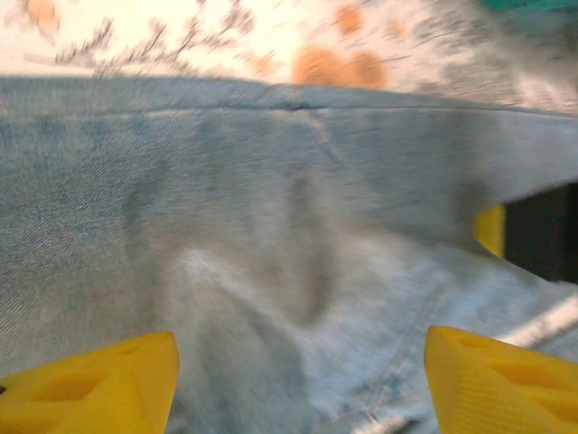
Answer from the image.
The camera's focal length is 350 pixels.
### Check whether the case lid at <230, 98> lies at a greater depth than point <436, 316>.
can't see any case lid

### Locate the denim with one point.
<271, 199>

